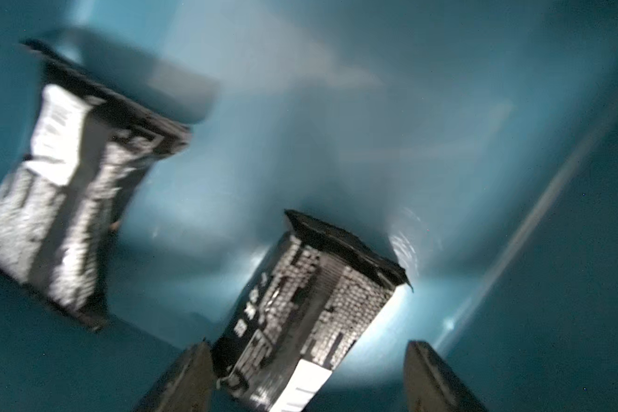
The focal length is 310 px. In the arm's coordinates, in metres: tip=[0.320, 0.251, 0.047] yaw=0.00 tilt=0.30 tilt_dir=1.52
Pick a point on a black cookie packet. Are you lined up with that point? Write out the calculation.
Black cookie packet: pixel (303, 295)
Going straight down, the gripper lands at: (314, 329)
Offset right in the image ≈ -0.004 m
Offset up in the image ≈ 0.011 m
Image right, in the arm's axes = (cos(yaw), sin(yaw)) = (cos(0.00), sin(0.00)) = (1.000, 0.000)
Image up, in the arm's axes = (-sin(yaw), cos(yaw)) = (0.000, 1.000)
Move = offset right × image right + offset up × image up = -0.004 × (1.000, 0.000) + 0.011 × (0.000, 1.000) = (-0.004, 0.011) m
Target = tip + move = (0.320, 0.251) + (-0.004, 0.011) = (0.316, 0.262) m
Distance to move = √((-0.004)² + 0.011²) = 0.012 m
Lined up (within 0.02 m)? 0.012 < 0.02, so yes
